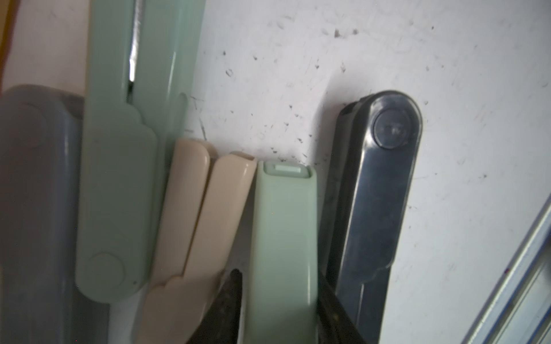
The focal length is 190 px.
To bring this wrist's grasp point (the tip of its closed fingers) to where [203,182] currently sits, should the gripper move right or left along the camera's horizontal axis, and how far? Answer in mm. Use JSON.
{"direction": "left", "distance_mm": 31}

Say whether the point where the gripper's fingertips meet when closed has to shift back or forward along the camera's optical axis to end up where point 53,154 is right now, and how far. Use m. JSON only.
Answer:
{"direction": "back", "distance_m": 0.017}

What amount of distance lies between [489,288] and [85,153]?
9.24 inches

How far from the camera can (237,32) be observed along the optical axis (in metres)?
0.100

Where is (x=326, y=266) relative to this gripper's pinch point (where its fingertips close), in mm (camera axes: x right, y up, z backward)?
(26, 3, -4)

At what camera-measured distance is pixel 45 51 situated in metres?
0.098

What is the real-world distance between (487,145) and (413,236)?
0.065 metres

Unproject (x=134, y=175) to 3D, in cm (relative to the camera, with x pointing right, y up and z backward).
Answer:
(-5.9, -0.3, -8.1)

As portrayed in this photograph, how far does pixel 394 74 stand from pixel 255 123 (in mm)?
80

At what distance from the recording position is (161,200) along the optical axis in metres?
0.087

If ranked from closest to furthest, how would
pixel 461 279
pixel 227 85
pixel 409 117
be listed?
pixel 409 117 → pixel 227 85 → pixel 461 279

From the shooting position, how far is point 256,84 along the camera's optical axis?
0.104 metres

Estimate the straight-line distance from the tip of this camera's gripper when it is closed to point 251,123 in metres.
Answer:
0.075

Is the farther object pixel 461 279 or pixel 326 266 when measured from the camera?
pixel 461 279

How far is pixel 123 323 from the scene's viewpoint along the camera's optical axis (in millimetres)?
117

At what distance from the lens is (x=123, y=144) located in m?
0.079

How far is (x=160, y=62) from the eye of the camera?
7.9 cm

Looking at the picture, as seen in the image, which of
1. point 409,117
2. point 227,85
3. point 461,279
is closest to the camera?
point 409,117

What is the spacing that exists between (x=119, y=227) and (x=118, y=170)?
0.076 feet

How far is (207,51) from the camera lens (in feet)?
0.330

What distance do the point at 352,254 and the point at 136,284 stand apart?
0.322 feet

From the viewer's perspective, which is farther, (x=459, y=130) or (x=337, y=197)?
(x=459, y=130)

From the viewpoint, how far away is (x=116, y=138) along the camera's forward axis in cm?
7.9

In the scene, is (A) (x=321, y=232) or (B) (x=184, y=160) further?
(A) (x=321, y=232)

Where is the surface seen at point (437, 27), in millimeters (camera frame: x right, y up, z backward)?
(88, 71, -104)

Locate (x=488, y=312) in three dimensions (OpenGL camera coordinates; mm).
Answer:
(141, -89, -127)

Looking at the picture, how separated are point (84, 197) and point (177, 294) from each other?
2.19 inches
